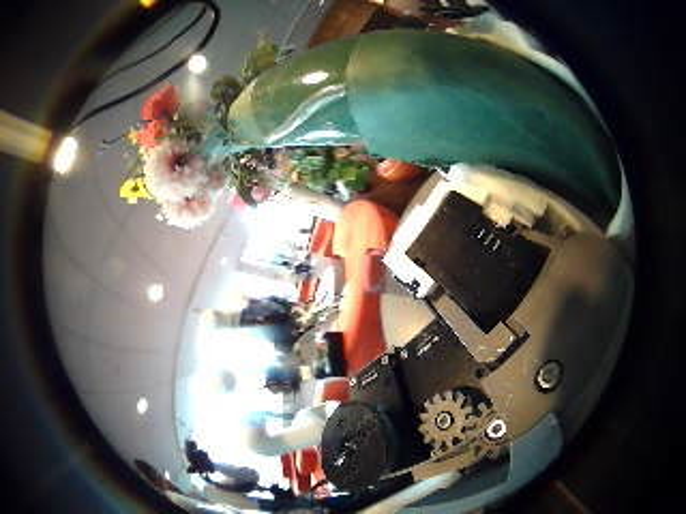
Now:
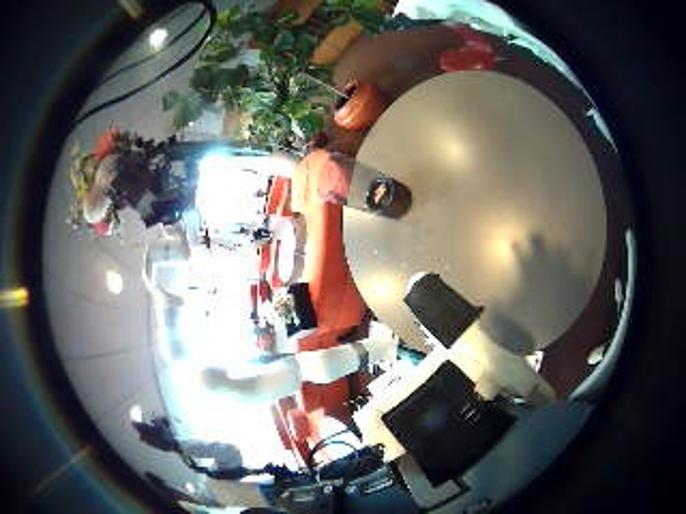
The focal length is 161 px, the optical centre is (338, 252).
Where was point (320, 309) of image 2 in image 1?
[351, 360]
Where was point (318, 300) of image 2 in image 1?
[350, 352]
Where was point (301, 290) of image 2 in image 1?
[335, 339]
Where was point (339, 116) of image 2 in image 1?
[382, 168]
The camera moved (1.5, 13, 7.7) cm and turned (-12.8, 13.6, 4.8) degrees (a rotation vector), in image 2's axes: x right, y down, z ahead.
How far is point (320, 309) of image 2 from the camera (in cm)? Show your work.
In image 1: (351, 360)
Lens distortion: too large to triangulate
Depth ~ 116.9 cm
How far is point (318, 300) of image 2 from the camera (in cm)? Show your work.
In image 1: (350, 352)
Lens distortion: too large to triangulate
Depth ~ 115.1 cm
